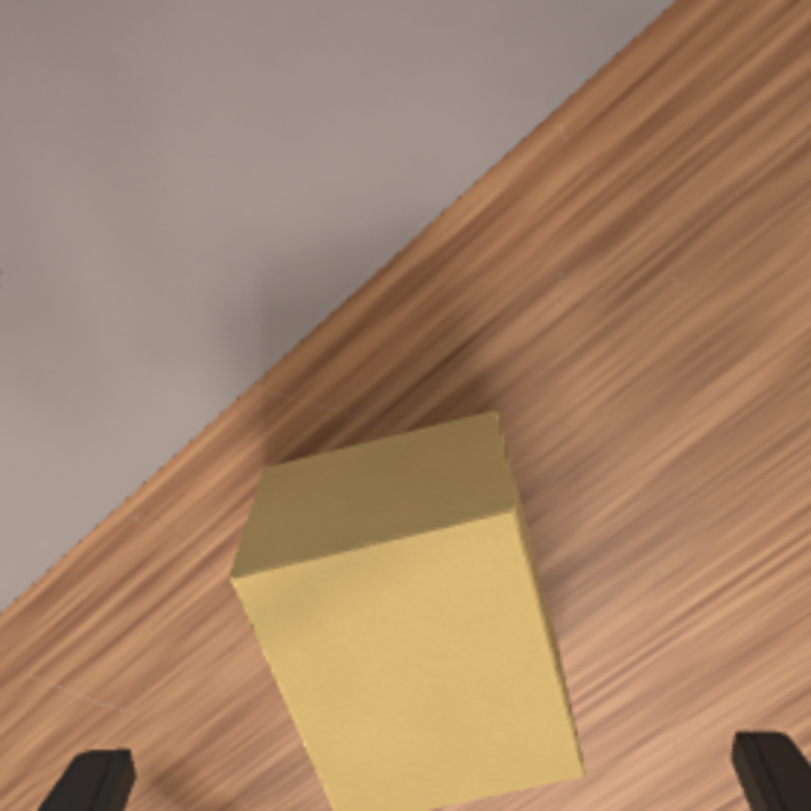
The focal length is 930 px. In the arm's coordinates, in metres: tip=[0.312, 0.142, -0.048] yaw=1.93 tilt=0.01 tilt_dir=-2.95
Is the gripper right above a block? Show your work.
Block: pixel (409, 622)
Going straight down, the gripper lands at: (434, 708)
Error right in the picture: about -0.003 m
Error up in the picture: about 0.015 m
Picture right, in the arm's axes = (cos(yaw), sin(yaw)) = (cos(1.93), sin(1.93)) = (-0.352, 0.936)
Picture up, in the arm's axes = (-sin(yaw), cos(yaw)) = (-0.936, -0.352)
Move = error right * picture right + error up * picture up = -0.003 * (-0.352, 0.936) + 0.015 * (-0.936, -0.352) = (-0.013, -0.008) m
Goal = tip + move = (0.312, 0.142) + (-0.013, -0.008) = (0.299, 0.134) m
Distance to move = sqrt((-0.013)^2 + (-0.008)^2) = 0.015 m
Lined up (within 0.02 m)? 0.015 < 0.02, so yes
